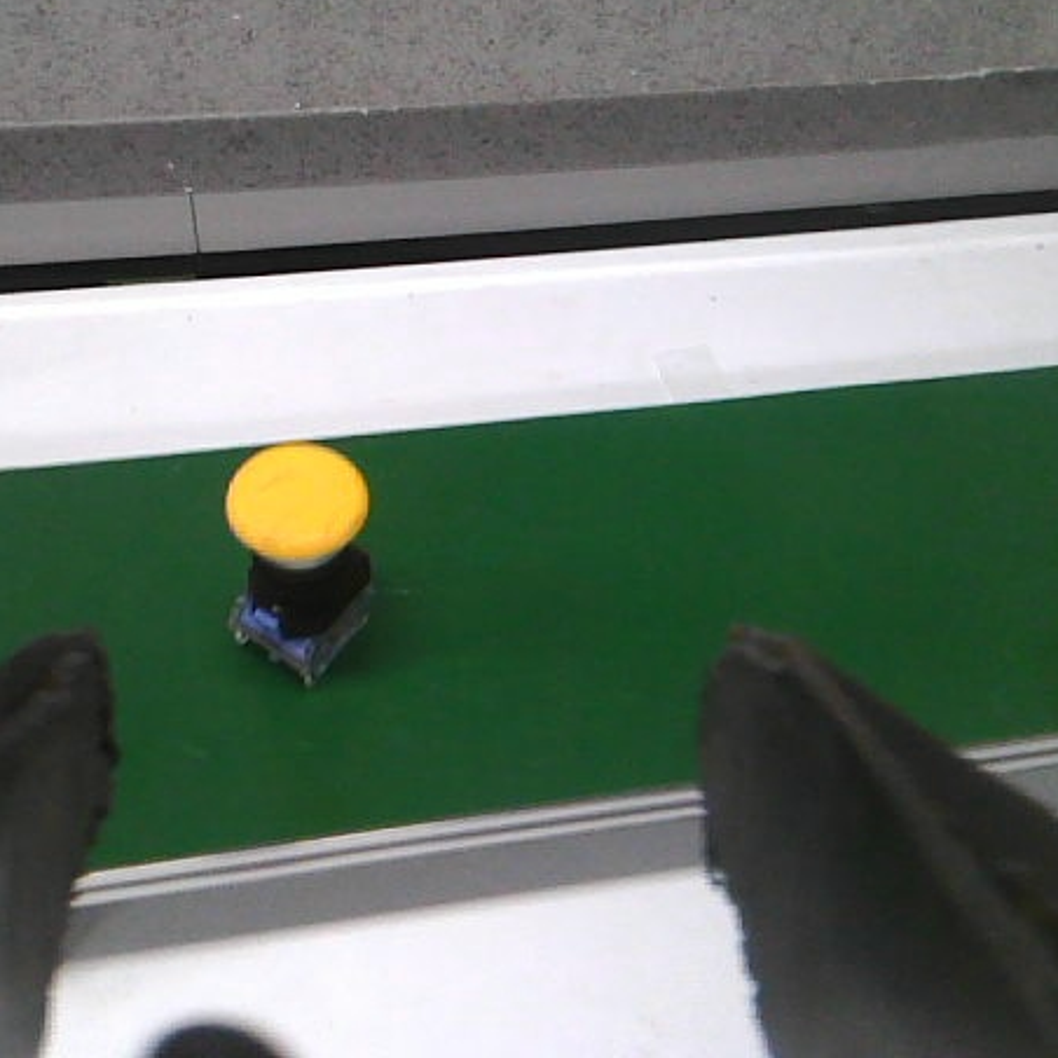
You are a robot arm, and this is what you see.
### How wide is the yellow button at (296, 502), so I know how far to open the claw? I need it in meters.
approximately 0.037 meters

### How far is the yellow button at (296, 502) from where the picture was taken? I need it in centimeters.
approximately 30.7 centimeters

